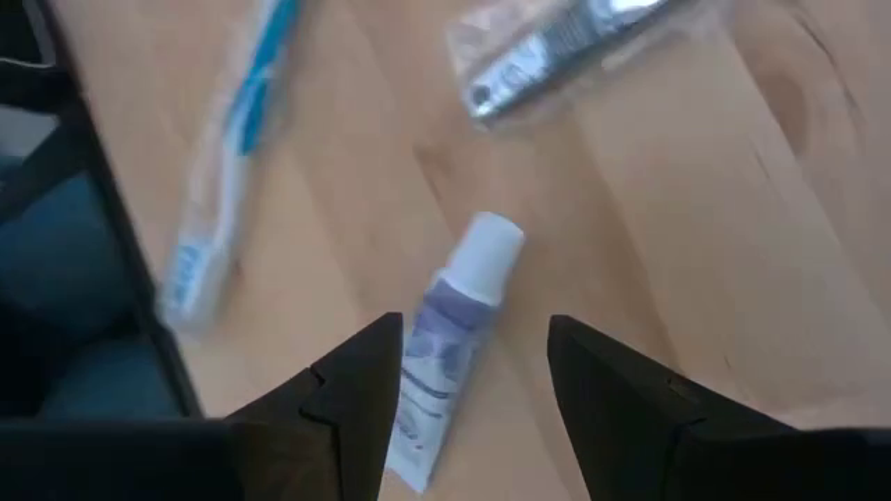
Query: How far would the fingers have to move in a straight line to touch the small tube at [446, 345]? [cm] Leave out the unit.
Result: 2.5
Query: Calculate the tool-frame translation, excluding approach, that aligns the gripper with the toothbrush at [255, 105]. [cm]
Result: left 8.0, then up 4.8
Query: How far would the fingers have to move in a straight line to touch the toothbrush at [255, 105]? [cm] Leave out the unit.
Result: 12.3
